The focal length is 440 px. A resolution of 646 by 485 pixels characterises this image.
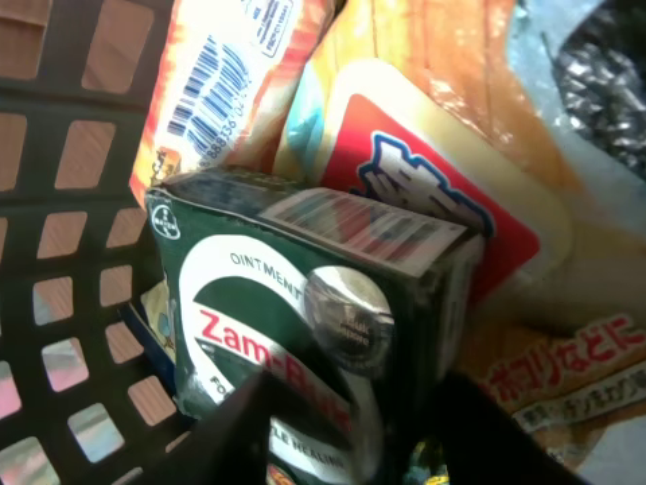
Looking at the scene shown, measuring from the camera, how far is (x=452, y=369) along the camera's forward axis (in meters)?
0.09

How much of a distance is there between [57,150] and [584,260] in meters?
0.15

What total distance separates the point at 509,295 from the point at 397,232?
0.91 inches

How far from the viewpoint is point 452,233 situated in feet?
0.24

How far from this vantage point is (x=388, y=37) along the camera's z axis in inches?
2.67

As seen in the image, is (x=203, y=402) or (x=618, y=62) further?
(x=203, y=402)

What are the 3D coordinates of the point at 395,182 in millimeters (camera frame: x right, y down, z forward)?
(14, -11, 81)

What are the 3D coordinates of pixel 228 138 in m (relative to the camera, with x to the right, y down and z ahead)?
(-0.021, -0.024, 0.100)

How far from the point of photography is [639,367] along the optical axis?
0.215 feet

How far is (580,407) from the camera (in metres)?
0.07

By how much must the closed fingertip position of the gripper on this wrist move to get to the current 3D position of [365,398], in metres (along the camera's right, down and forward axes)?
(0.002, -0.007, -0.020)

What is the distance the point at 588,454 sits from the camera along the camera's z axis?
7.9 centimetres

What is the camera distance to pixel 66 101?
0.424ft

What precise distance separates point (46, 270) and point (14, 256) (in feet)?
0.05

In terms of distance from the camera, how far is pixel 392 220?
0.08 metres

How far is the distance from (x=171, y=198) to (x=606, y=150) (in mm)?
76

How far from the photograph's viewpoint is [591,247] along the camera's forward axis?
62 mm

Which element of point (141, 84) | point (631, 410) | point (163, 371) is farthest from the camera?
point (163, 371)

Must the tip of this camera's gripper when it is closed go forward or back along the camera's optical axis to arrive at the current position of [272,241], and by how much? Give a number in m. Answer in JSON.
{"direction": "back", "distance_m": 0.018}

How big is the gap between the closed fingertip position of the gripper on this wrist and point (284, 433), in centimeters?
1.6

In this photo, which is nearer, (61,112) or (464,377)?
(464,377)

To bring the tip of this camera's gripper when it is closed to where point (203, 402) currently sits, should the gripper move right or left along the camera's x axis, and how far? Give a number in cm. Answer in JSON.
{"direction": "left", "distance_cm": 3.6}

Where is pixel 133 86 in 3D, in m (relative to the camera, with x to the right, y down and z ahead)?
(-0.058, -0.048, 0.138)

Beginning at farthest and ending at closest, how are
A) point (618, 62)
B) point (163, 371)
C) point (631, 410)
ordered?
point (163, 371), point (631, 410), point (618, 62)

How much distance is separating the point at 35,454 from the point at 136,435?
0.102 ft

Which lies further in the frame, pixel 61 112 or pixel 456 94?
pixel 61 112
